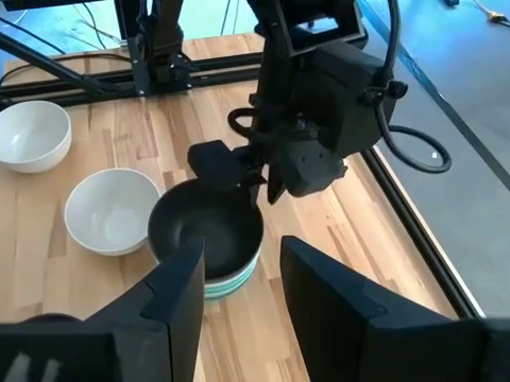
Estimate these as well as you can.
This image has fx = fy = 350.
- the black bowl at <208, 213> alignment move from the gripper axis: 2cm left and 15cm down
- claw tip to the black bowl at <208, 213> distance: 39cm
